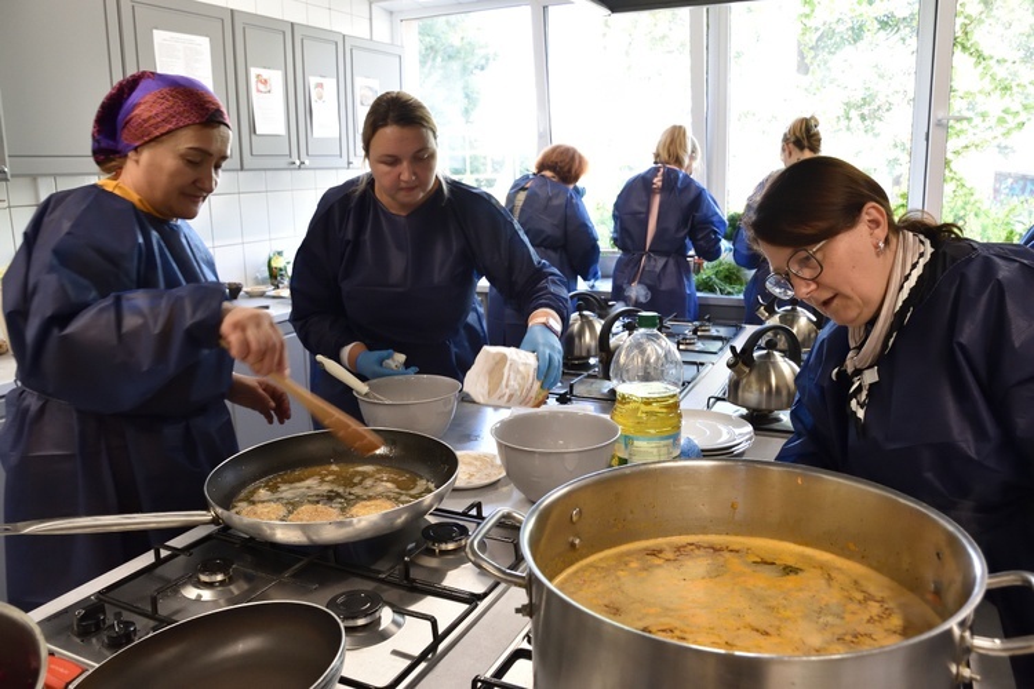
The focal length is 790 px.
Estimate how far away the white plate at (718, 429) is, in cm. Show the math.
Endpoints: (681, 429), (754, 437)
Actual span ≈ 17.1 cm
Span in pixels = √((754 - 681)² + (437 - 429)²) = 73 px
Depth = focal length × actual span / span in pixels = 790 × 17.1 / 73 = 185.1 cm
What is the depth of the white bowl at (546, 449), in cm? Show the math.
Endpoints: (504, 472), (613, 421)
Actual span ≈ 22.2 cm
Span in pixels = √((613 - 504)² + (472 - 421)²) = 120 px
Depth = focal length × actual span / span in pixels = 790 × 22.2 / 120 = 146.2 cm
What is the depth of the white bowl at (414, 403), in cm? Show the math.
Endpoints: (354, 395), (455, 412)
Actual span ≈ 22.6 cm
Span in pixels = √((455 - 354)² + (412 - 395)²) = 102 px
Depth = focal length × actual span / span in pixels = 790 × 22.6 / 102 = 175.0 cm
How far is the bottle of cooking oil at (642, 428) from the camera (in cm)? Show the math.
Endpoints: (646, 382), (646, 462)
Actual span ≈ 14.5 cm
Span in pixels = 462 - 382 = 80 px
Depth = focal length × actual span / span in pixels = 790 × 14.5 / 80 = 143.2 cm
